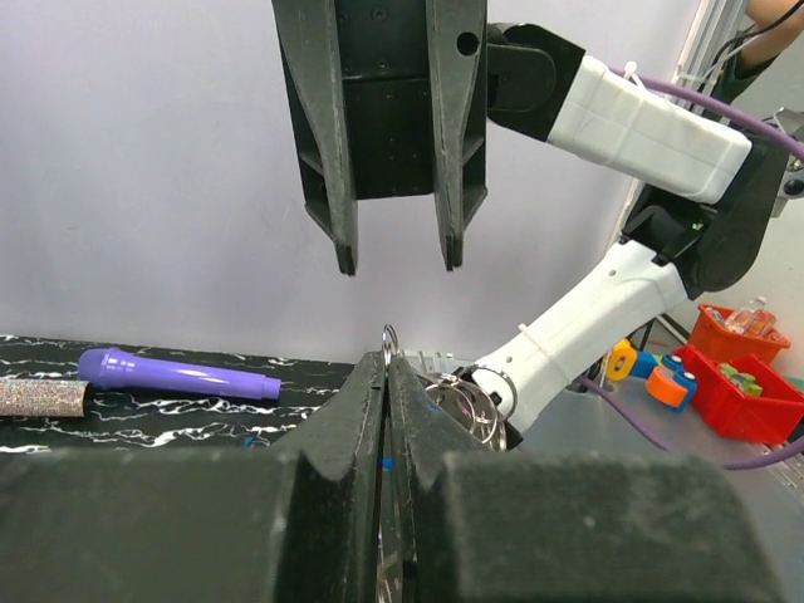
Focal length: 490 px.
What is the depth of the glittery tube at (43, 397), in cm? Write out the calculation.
Actual span ≈ 3.9 cm
Opposite edges: (43, 380), (43, 416)
Span in the image = 416 - 380 = 36 px
Depth = focal length · actual span / span in the image = 490 · 3.9 / 36 = 53.1 cm
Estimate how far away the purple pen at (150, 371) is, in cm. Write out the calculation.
Actual span ≈ 23.0 cm
Opposite edges: (78, 366), (280, 380)
Span in the image = √((280 - 78)² + (380 - 366)²) = 202 px
Depth = focal length · actual span / span in the image = 490 · 23.0 / 202 = 55.8 cm
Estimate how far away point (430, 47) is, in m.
0.175
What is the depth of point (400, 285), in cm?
70.0
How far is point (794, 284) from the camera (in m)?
2.183
